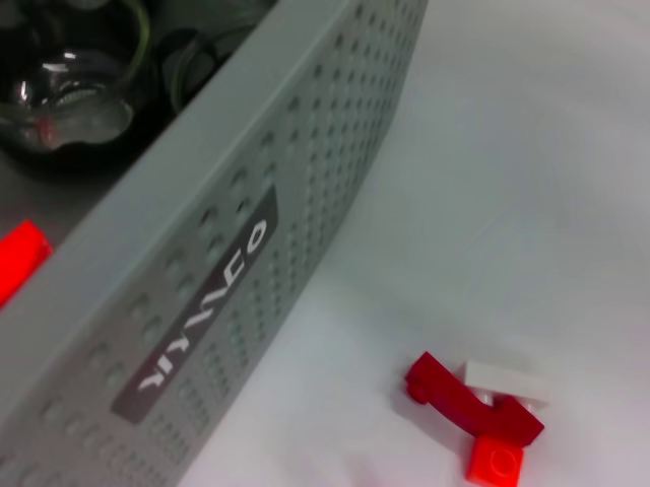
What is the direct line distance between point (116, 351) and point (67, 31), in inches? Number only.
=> 8.0
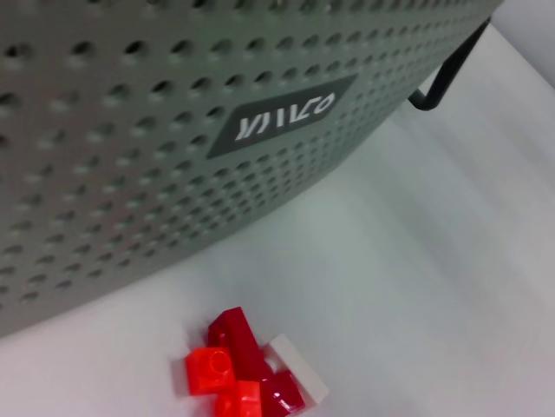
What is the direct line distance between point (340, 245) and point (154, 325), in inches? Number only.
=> 4.9
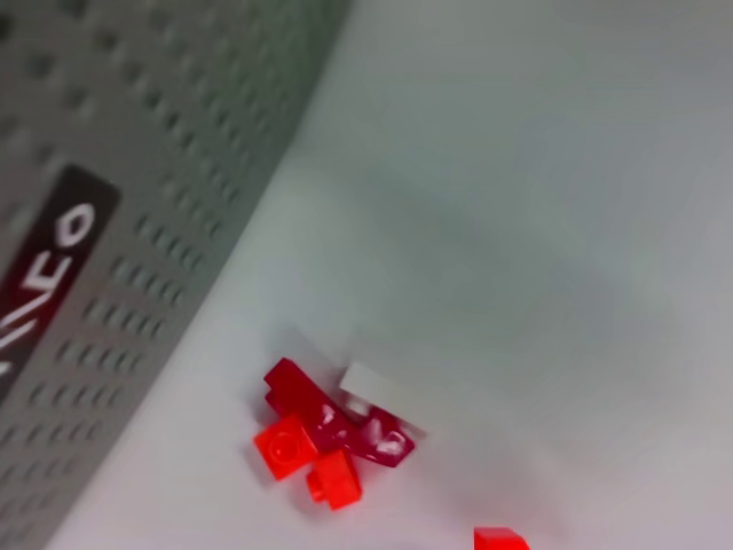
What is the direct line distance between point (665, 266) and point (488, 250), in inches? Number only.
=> 2.2
